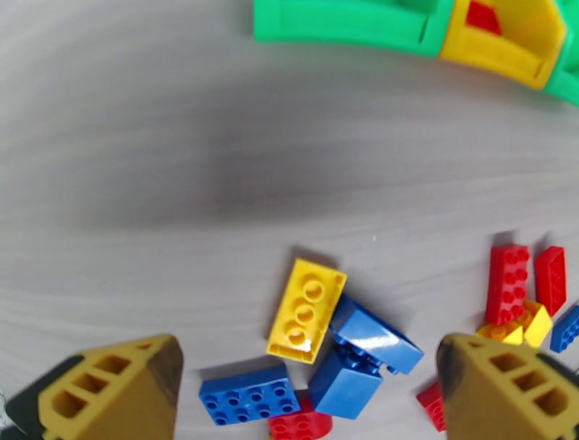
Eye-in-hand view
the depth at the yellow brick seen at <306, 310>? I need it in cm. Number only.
18.1
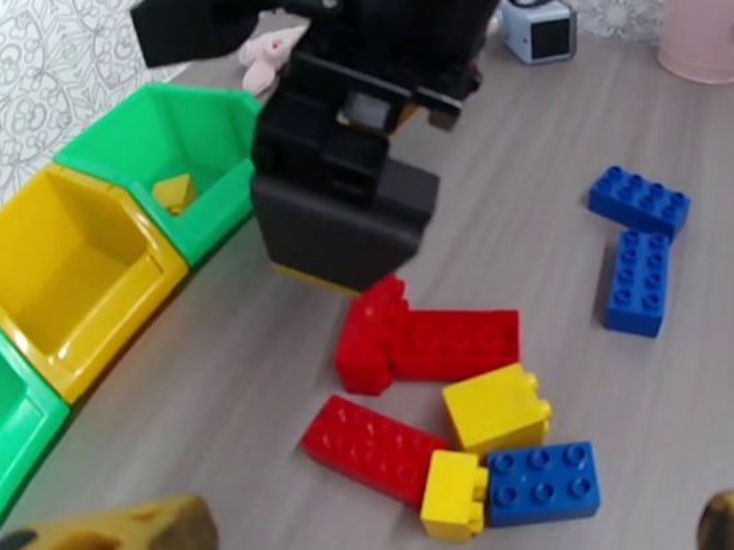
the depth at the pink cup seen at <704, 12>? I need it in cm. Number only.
43.6
